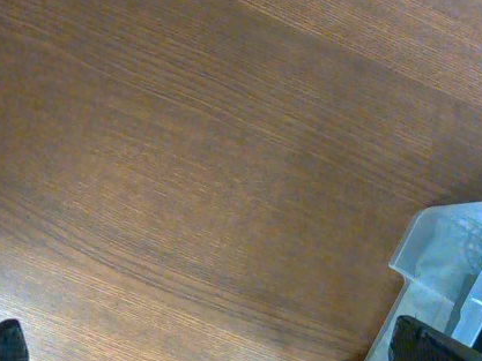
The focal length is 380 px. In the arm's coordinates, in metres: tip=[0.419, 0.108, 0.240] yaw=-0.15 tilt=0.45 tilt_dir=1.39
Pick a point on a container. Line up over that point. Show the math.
Container: at (466, 243)
Going straight down, the gripper lands at: (205, 240)
Error right in the picture ≈ 0.192 m
Error up in the picture ≈ 0.007 m
Picture right, in the arm's axes = (cos(yaw), sin(yaw)) = (cos(-0.15), sin(-0.15)) = (0.989, -0.149)
Picture up, in the arm's axes = (-sin(yaw), cos(yaw)) = (0.149, 0.989)
Move = error right * picture right + error up * picture up = 0.192 * (0.989, -0.149) + 0.007 * (0.149, 0.989) = (0.191, -0.022) m
Target = tip + move = (0.419, 0.108) + (0.191, -0.022) = (0.610, 0.086) m
Distance to move = sqrt(0.191^2 + (-0.022)^2) = 0.192 m
Lined up already (within 0.02 m)? 0.192 >= 0.02, so no
